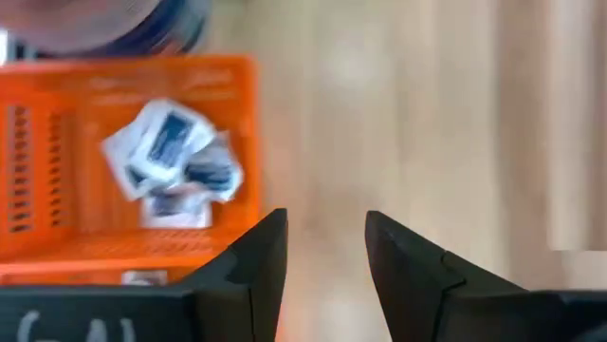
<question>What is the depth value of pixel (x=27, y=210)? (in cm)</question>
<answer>From where the picture was taken, pixel (x=27, y=210) is about 17.8 cm away.</answer>
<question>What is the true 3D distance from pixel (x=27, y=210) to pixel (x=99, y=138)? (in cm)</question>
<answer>The Euclidean distance from pixel (x=27, y=210) to pixel (x=99, y=138) measures 5.9 cm.</answer>
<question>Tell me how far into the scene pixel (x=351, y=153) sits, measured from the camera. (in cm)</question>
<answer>Pixel (x=351, y=153) sits 21.9 cm from the camera.</answer>
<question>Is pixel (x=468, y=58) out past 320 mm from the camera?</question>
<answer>No</answer>
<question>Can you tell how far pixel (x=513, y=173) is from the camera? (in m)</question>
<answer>The camera sees pixel (x=513, y=173) at a depth of 0.222 m.</answer>
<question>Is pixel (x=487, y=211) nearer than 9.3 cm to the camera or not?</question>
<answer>No</answer>
